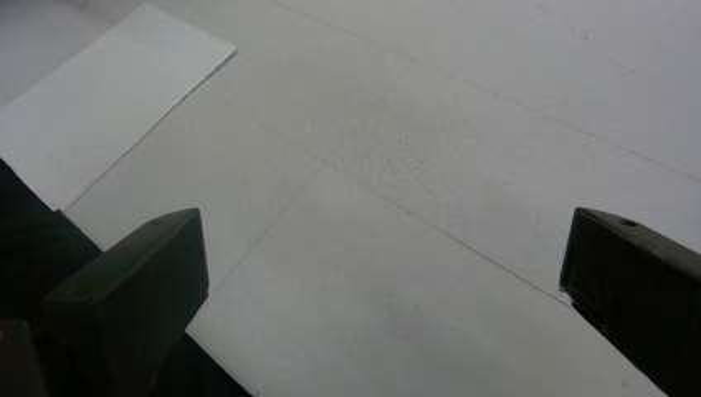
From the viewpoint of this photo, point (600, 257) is 7.6 cm away.
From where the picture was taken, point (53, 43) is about 27.0 cm away.
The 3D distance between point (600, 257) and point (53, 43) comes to 36.3 cm.
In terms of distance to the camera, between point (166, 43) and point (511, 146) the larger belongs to point (166, 43).
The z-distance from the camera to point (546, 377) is 14.4 cm.
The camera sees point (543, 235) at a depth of 17.0 cm.
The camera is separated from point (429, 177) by 18.9 cm.
